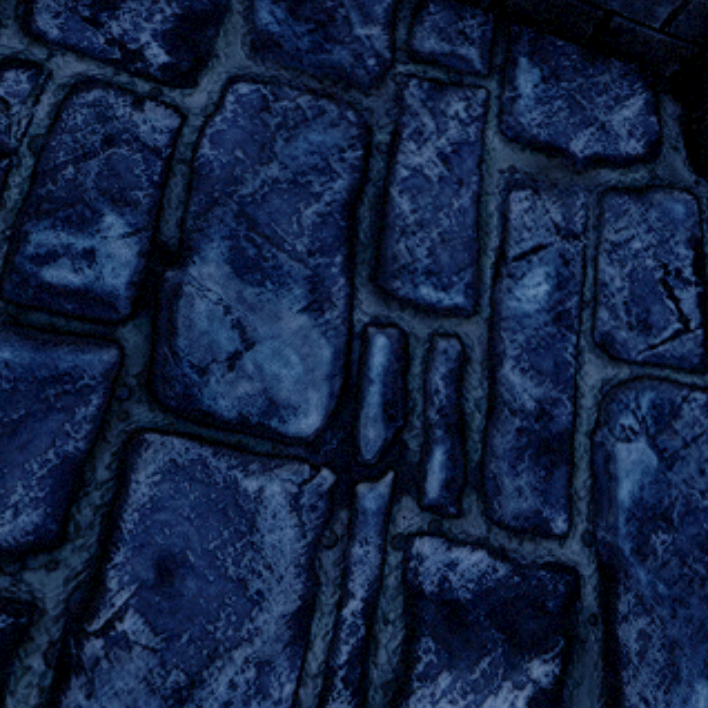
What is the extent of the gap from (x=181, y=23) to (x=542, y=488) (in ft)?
5.06

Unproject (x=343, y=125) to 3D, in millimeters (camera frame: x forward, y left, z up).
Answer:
(1940, 24, 640)

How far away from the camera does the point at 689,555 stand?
1.86 meters

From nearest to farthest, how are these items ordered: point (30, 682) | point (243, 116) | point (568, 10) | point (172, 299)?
point (30, 682) → point (172, 299) → point (243, 116) → point (568, 10)

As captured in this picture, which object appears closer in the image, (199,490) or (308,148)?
(199,490)

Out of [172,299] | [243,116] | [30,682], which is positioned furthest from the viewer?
[243,116]

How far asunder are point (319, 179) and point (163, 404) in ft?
2.21

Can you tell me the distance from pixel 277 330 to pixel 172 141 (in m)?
0.55

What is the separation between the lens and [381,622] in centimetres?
165

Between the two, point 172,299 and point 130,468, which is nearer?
point 130,468

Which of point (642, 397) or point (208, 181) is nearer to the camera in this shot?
point (208, 181)

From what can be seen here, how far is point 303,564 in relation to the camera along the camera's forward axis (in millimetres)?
1641

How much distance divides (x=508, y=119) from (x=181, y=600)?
1.52m

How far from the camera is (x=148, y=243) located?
1.73m

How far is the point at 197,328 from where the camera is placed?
171 centimetres

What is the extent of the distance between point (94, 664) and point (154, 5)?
1.53m

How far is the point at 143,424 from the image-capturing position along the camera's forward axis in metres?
1.64

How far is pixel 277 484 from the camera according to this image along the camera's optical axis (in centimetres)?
167

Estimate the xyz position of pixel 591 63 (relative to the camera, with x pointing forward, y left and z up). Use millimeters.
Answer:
(2247, -818, 1006)

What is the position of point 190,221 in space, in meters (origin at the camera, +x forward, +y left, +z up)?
(1.77, 0.38, 0.33)

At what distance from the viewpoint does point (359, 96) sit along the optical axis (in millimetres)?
1978

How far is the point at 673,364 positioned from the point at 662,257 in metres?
0.35

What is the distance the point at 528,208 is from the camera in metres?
2.02
